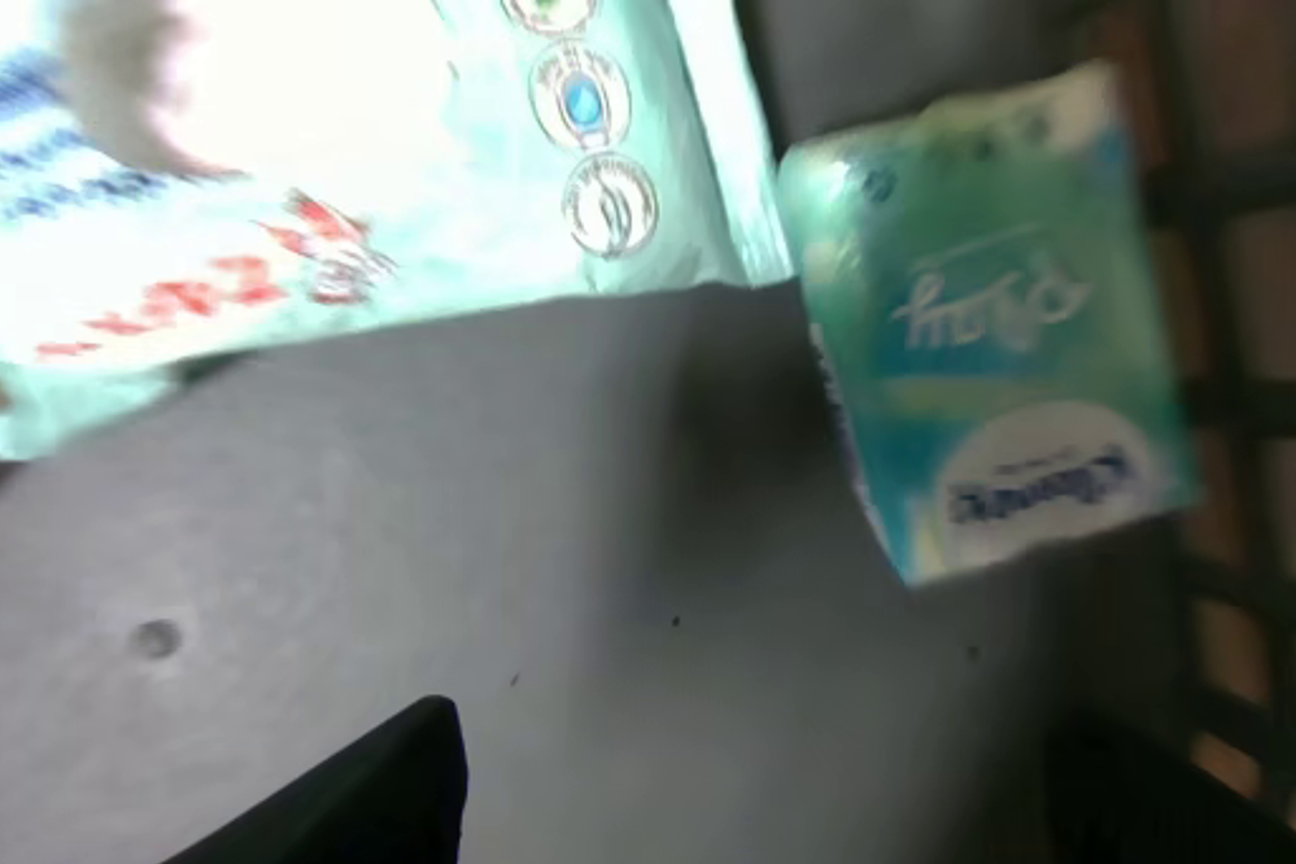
how wide is the white-green package at (958, 210), more than 100 millimeters? Reply YES or NO. Answer: NO
